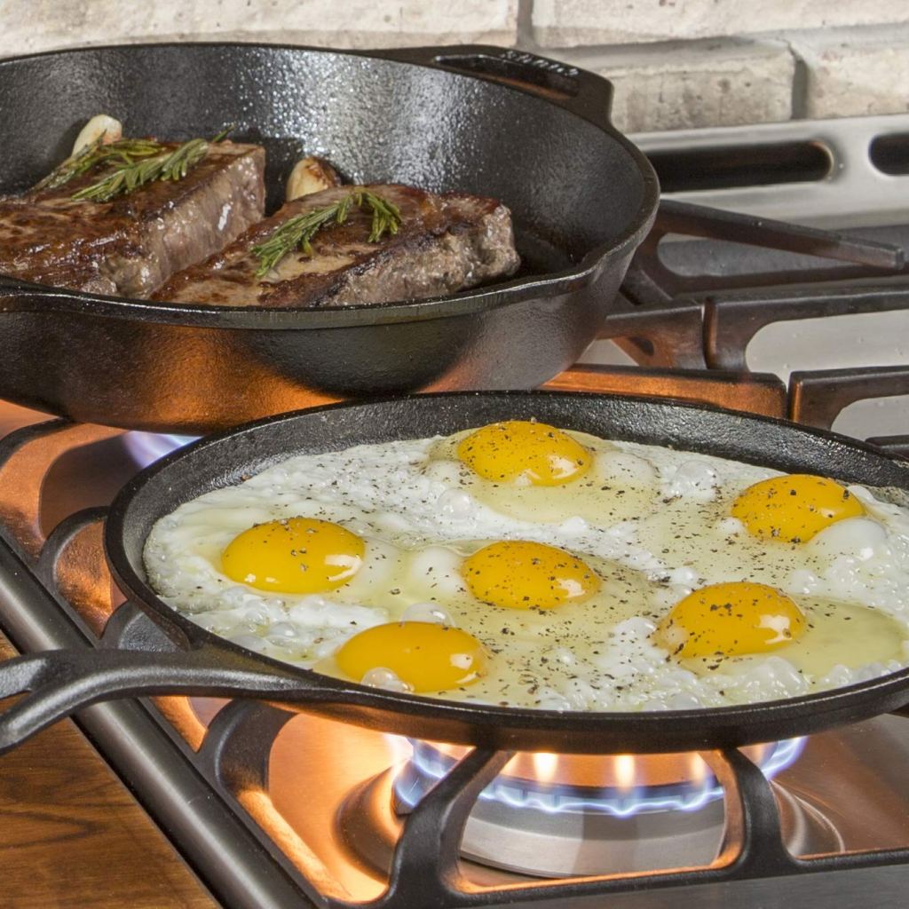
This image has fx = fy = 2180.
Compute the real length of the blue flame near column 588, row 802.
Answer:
0.108 m
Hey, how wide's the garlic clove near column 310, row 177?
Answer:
0.015 m
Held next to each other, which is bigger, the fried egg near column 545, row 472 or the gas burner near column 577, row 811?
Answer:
the gas burner
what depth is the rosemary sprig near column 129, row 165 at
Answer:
0.826 m
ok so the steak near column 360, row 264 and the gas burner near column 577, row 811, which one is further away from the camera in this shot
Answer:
the steak
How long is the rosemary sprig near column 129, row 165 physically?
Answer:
0.080 m
